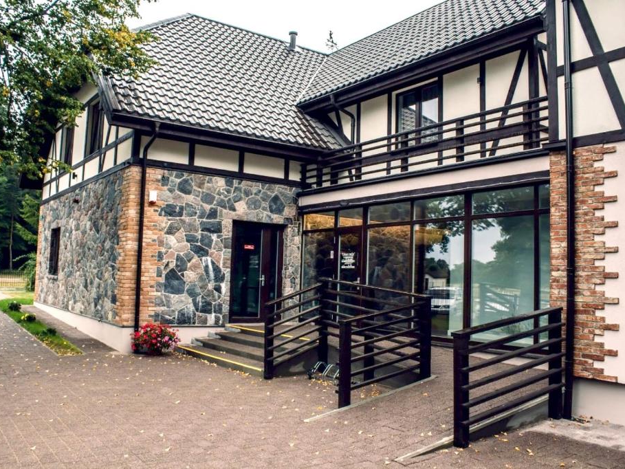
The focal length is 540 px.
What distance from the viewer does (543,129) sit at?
8238mm

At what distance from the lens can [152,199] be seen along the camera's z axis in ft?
34.4

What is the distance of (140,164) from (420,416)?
7.34 meters

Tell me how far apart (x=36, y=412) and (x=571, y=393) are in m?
6.10

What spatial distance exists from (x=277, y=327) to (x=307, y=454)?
597cm

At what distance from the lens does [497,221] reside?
28.8 ft

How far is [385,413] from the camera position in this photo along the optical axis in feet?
20.2

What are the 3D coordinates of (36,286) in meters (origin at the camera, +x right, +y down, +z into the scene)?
(-8.84, 1.66, 17.16)

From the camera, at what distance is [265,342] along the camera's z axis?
811cm

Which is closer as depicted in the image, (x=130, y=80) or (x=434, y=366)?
(x=434, y=366)

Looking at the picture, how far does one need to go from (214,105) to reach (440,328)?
6.58m

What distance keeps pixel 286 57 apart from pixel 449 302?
9729mm

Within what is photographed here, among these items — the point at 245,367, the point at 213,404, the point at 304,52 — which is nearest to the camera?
the point at 213,404

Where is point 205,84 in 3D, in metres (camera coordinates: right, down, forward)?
(-2.44, -3.42, 12.20)

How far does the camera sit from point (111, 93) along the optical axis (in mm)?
10074

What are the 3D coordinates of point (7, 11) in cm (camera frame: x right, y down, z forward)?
(-496, -362, 869)

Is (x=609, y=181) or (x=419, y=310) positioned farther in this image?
(x=419, y=310)

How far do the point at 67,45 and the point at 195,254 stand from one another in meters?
4.47

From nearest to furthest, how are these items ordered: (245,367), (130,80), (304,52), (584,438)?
(584,438)
(245,367)
(130,80)
(304,52)

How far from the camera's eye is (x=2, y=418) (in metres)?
5.95

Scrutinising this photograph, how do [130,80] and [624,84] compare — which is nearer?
[624,84]

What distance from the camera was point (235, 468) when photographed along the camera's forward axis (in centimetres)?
460

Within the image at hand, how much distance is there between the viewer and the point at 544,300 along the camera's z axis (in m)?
8.05
